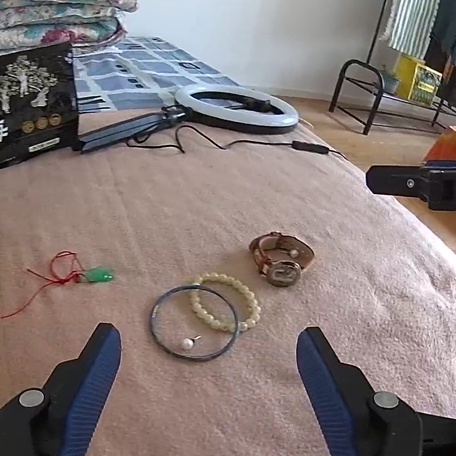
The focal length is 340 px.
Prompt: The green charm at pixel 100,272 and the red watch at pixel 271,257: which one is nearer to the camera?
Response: the green charm

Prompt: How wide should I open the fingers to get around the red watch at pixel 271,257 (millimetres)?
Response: 58 mm

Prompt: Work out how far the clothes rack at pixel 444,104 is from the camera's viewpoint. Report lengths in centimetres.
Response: 198 cm

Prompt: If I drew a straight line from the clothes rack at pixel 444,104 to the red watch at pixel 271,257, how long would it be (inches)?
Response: 103 in

